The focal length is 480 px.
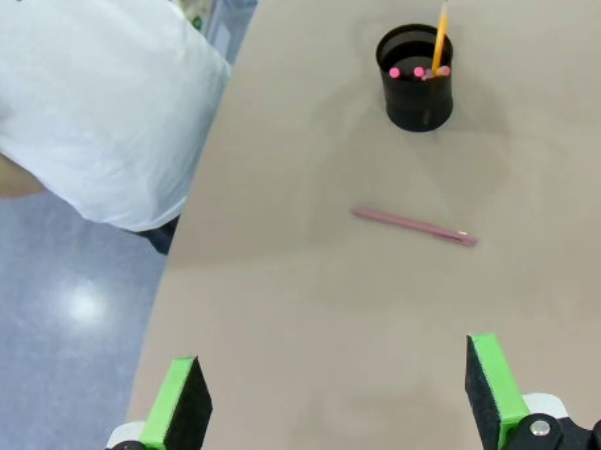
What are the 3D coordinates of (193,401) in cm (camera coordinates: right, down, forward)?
(-3.1, 5.0, 12.7)

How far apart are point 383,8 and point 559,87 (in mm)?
272

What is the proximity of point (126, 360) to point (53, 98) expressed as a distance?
1349mm

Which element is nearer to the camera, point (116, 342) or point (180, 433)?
point (180, 433)

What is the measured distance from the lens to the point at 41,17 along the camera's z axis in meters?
0.449

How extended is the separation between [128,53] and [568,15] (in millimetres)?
602

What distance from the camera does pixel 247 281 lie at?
54.7 cm

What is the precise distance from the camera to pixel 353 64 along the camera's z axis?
24.16 inches

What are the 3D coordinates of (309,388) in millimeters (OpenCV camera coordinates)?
(8, 173, 486)

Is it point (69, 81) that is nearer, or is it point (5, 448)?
point (69, 81)

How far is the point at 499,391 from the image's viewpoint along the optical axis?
10.7 cm

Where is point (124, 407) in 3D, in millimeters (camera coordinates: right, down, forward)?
(-645, 659, 1581)

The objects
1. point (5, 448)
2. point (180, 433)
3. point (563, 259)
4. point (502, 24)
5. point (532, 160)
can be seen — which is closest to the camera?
point (180, 433)

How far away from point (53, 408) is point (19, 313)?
47.3cm

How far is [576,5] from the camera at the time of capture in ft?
1.816

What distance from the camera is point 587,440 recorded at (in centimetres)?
8.6

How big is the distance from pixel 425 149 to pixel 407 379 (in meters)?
0.261

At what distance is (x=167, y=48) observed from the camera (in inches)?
24.50

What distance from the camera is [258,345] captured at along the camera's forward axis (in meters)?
0.518

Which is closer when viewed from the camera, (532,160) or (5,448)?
(532,160)

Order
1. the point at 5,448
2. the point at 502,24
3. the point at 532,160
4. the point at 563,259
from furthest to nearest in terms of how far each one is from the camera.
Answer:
the point at 5,448 > the point at 502,24 > the point at 532,160 > the point at 563,259

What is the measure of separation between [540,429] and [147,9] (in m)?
0.652

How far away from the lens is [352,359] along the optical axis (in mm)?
485
